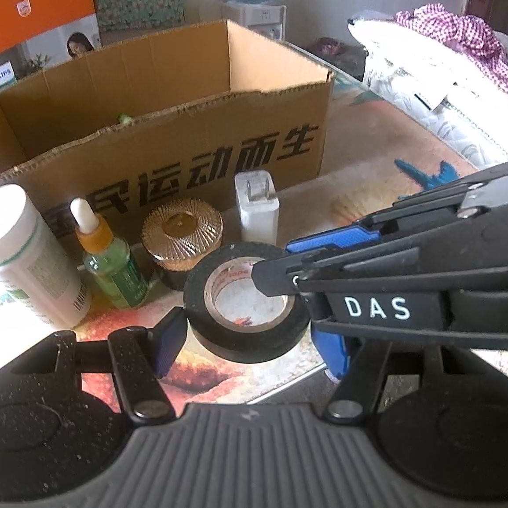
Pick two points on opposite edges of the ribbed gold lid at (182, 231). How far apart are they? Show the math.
Physical size ≈ 5.7 cm
Edges: (152, 256), (212, 207)
Size in pixels = sqrt((212 - 152)^2 + (256 - 207)^2) = 77 px
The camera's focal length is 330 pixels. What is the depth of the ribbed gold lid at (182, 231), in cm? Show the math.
Depth = focal length * physical size / size in pixels = 330 * 5.7 / 77 = 24.4 cm
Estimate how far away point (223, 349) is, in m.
0.141
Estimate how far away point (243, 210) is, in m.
0.234
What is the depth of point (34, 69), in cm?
79.8
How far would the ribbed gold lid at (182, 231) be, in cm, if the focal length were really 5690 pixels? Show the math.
Depth = focal length * physical size / size in pixels = 5690 * 5.7 / 77 = 421.2 cm
